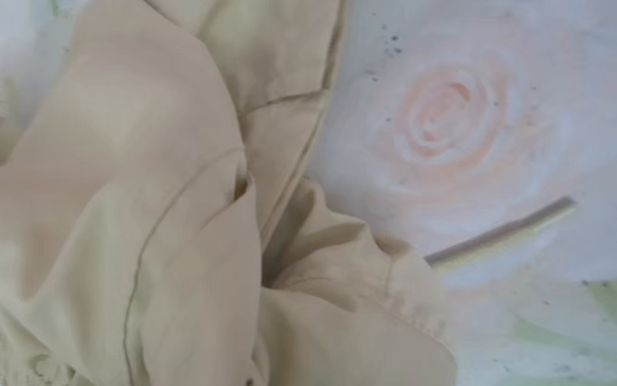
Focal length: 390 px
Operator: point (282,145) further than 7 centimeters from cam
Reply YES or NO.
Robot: YES.
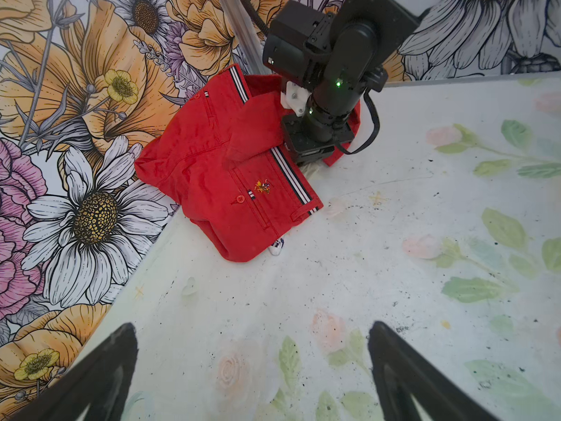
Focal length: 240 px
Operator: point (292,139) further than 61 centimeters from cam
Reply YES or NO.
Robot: NO.
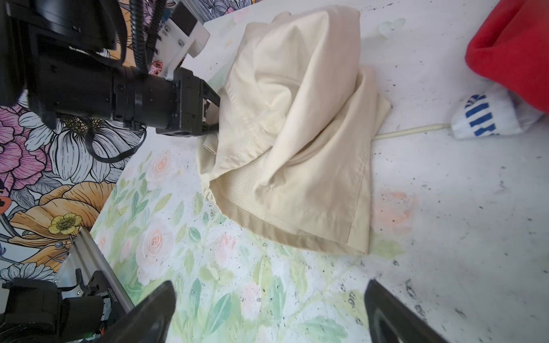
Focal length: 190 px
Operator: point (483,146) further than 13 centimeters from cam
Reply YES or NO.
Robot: YES.
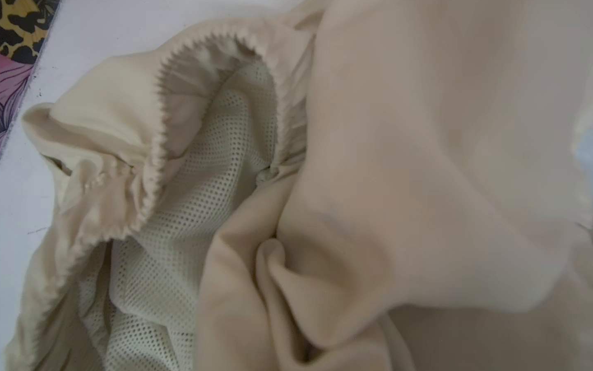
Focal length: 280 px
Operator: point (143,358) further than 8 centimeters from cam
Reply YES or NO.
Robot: YES.
